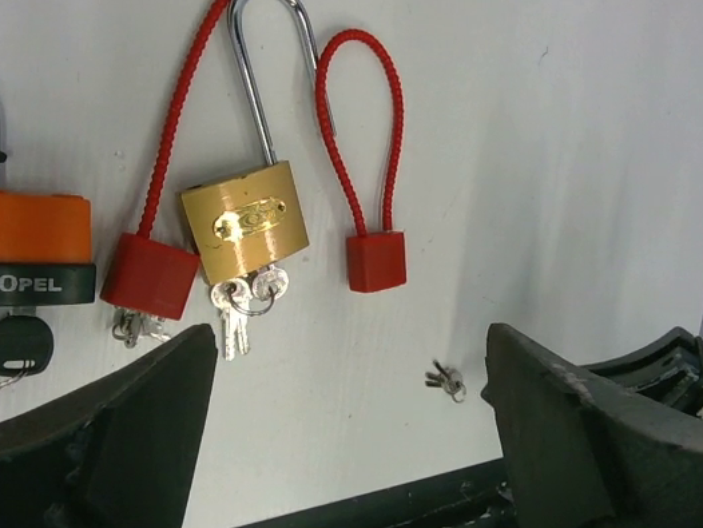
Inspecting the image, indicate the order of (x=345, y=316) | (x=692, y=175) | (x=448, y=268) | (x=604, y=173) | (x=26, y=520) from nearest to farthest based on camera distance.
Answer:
1. (x=26, y=520)
2. (x=345, y=316)
3. (x=448, y=268)
4. (x=604, y=173)
5. (x=692, y=175)

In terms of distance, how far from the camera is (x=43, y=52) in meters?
0.203

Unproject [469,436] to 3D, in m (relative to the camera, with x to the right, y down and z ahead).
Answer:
(0.089, 0.129, 0.387)

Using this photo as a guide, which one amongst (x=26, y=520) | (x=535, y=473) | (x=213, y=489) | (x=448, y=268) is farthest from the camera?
(x=448, y=268)

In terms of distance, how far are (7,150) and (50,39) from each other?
46mm

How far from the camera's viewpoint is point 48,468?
2.71 inches

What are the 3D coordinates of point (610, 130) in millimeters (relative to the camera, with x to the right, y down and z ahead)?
(216, -111, 430)

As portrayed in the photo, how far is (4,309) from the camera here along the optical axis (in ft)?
0.672

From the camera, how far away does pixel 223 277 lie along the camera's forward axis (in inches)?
9.58

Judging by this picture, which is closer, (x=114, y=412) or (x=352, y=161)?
(x=114, y=412)

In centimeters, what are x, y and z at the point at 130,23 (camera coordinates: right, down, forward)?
(-9.3, -10.1, 21.8)

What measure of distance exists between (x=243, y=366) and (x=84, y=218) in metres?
0.110

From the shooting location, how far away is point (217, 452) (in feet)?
0.890

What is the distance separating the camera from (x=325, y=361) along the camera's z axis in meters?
0.302

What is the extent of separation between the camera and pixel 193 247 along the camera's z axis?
244 millimetres

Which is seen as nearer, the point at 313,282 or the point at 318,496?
the point at 313,282

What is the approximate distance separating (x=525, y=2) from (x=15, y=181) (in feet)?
1.062

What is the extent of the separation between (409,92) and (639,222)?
299 mm

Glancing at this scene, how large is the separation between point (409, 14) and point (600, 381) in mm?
259

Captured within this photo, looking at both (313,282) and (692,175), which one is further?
(692,175)

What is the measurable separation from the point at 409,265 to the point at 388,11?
0.483 ft

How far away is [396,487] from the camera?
1.156 ft

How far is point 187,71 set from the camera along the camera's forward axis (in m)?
0.229
